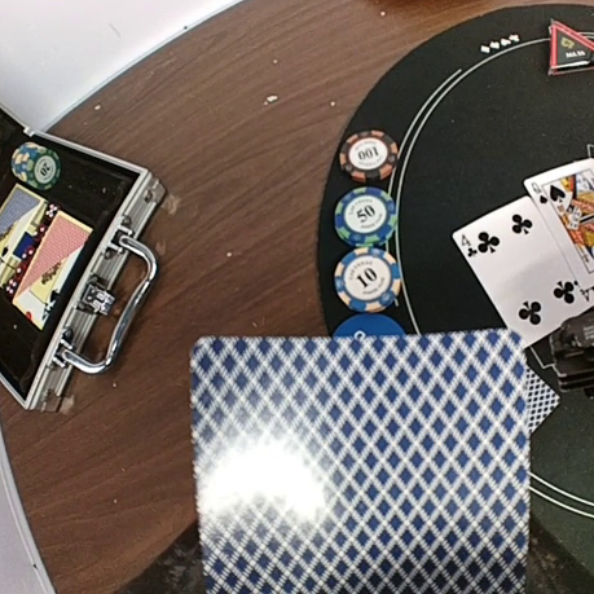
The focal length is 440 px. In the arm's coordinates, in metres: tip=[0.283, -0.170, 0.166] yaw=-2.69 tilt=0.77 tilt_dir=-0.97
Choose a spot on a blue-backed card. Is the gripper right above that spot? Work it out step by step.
Blue-backed card: at (364, 460)
Where the gripper would land: (366, 521)
Gap right in the picture ≈ 0.004 m
Gap up in the picture ≈ 0.017 m
Picture right, in the arm's axes = (cos(yaw), sin(yaw)) = (cos(-2.69), sin(-2.69)) = (-0.900, -0.436)
Picture up, in the arm's axes = (-sin(yaw), cos(yaw)) = (0.436, -0.900)
Move = gap right × picture right + gap up × picture up = 0.004 × (-0.900, -0.436) + 0.017 × (0.436, -0.900) = (0.004, -0.017) m
Target = tip + move = (0.283, -0.170) + (0.004, -0.017) = (0.287, -0.187) m
Distance to move = √(0.004² + (-0.017)²) = 0.017 m
Lined up (within 0.02 m)? 0.017 < 0.02, so yes
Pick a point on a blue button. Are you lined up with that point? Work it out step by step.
Blue button: at (364, 325)
Where the gripper would land: (366, 521)
Gap right in the picture ≈ -0.023 m
Gap up in the picture ≈ 0.089 m
Picture right, in the arm's axes = (cos(yaw), sin(yaw)) = (cos(-2.69), sin(-2.69)) = (-0.900, -0.436)
Picture up, in the arm's axes = (-sin(yaw), cos(yaw)) = (0.436, -0.900)
Move = gap right × picture right + gap up × picture up = -0.023 × (-0.900, -0.436) + 0.089 × (0.436, -0.900) = (0.060, -0.070) m
Target = tip + move = (0.283, -0.170) + (0.060, -0.070) = (0.343, -0.240) m
Distance to move = √(0.060² + (-0.070)²) = 0.092 m
Lined up (within 0.02 m)? 0.092 ≥ 0.02, so no
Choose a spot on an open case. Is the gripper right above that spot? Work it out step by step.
Open case: at (53, 269)
Where the gripper would land: (366, 521)
Gap right in the picture ≈ -0.270 m
Gap up in the picture ≈ 0.134 m
Picture right, in the arm's axes = (cos(yaw), sin(yaw)) = (cos(-2.69), sin(-2.69)) = (-0.900, -0.436)
Picture up, in the arm's axes = (-sin(yaw), cos(yaw)) = (0.436, -0.900)
Move = gap right × picture right + gap up × picture up = -0.270 × (-0.900, -0.436) + 0.134 × (0.436, -0.900) = (0.301, -0.003) m
Target = tip + move = (0.283, -0.170) + (0.301, -0.003) = (0.584, -0.173) m
Distance to move = √(0.301² + (-0.003)²) = 0.301 m
Lined up (within 0.02 m)? 0.301 ≥ 0.02, so no
